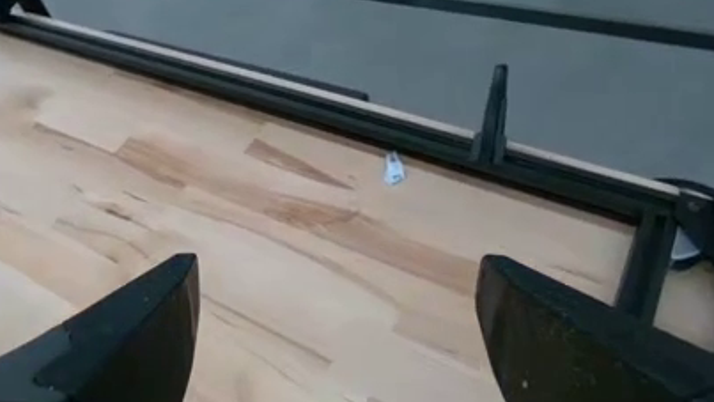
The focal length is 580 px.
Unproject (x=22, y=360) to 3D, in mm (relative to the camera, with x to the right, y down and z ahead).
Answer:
(-39, 18, 63)

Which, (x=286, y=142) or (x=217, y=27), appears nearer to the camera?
(x=286, y=142)

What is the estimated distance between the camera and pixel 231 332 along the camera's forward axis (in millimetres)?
400

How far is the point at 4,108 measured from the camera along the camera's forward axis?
591 mm

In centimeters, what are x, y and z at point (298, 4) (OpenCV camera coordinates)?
(-23.0, -76.8, 222.9)

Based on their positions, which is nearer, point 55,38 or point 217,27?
point 55,38

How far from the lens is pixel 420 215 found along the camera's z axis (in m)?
0.449

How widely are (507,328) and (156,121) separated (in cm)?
50.9

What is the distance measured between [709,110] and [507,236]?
60.48 inches

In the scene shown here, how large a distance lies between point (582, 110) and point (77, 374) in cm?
182.2

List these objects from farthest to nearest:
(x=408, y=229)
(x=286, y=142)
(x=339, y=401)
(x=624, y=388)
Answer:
1. (x=286, y=142)
2. (x=408, y=229)
3. (x=339, y=401)
4. (x=624, y=388)

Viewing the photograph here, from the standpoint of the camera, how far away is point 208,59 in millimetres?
583

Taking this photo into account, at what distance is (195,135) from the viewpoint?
528 millimetres

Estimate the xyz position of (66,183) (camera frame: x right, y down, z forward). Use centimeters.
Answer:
(-26.8, -1.6, 50.7)

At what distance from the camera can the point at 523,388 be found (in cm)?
9.4

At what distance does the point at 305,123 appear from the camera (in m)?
0.523

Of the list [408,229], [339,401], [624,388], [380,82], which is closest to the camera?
[624,388]

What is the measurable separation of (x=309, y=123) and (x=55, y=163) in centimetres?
24.8

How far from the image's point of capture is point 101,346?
67 millimetres

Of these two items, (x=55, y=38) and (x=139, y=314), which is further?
(x=55, y=38)

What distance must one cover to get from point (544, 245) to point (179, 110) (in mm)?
353

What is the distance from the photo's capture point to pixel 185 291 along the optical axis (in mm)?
93

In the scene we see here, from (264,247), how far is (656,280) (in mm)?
263
